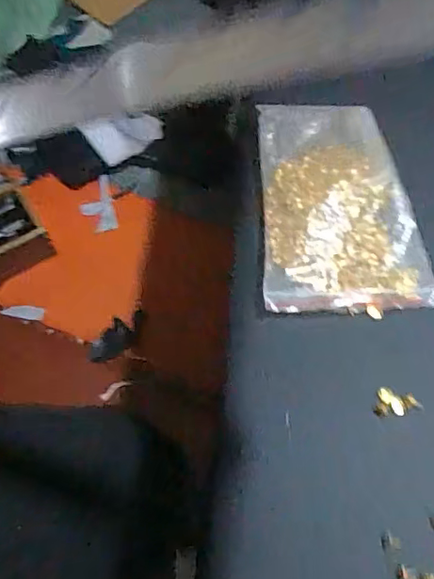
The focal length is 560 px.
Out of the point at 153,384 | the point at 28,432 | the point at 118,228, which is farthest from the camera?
the point at 118,228

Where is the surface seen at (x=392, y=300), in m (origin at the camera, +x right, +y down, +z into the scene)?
(0.143, 0.009, 0.458)

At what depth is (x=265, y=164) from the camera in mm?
526

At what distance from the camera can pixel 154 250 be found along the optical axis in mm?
1020

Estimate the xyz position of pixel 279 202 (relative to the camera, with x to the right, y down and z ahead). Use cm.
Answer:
(5.6, -7.9, 50.6)

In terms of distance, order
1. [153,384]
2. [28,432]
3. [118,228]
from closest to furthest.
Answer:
[28,432], [153,384], [118,228]

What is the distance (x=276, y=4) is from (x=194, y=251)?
0.617 m

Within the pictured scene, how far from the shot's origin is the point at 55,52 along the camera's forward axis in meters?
1.045

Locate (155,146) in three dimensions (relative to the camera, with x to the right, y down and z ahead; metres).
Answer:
(-0.114, -0.266, 1.037)

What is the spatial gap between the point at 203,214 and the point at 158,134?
0.189 m

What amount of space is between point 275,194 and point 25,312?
1.901 ft

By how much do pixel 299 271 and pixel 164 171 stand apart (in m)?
0.629

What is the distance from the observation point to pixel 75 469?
2.258 feet

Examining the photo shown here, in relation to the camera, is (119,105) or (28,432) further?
(119,105)

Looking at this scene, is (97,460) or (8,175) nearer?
(97,460)

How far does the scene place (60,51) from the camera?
40.96 inches

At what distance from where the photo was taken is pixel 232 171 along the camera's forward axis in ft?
3.356

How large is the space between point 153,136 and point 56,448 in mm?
621

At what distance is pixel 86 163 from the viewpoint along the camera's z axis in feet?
3.325

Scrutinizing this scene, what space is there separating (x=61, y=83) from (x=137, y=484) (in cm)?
74.1

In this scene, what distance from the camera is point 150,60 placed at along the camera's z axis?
105.5 cm
